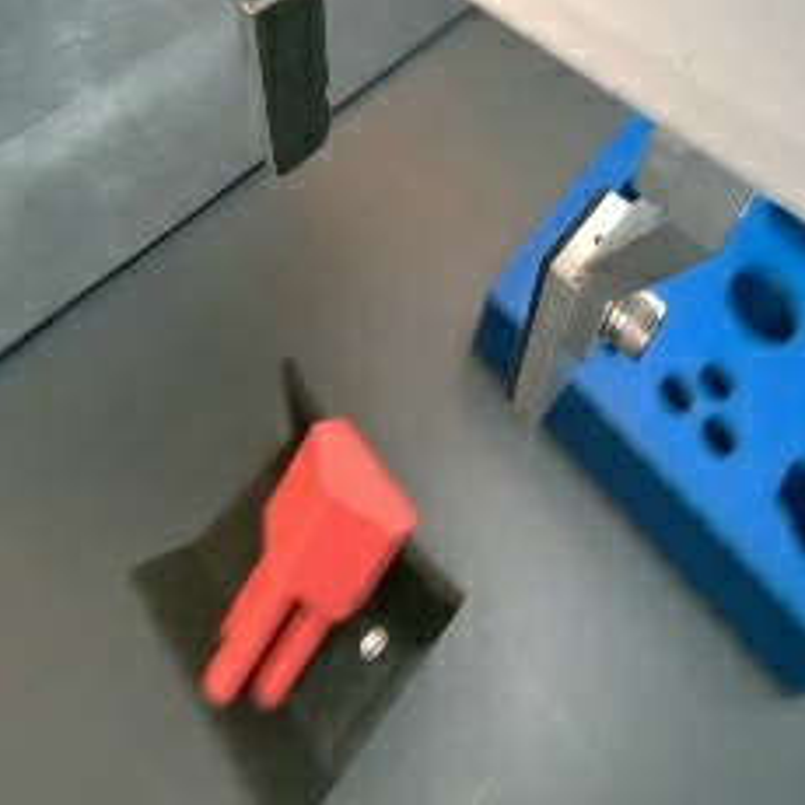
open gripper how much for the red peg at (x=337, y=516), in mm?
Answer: roughly 44 mm
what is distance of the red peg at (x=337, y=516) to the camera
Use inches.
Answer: roughly 8.6 in
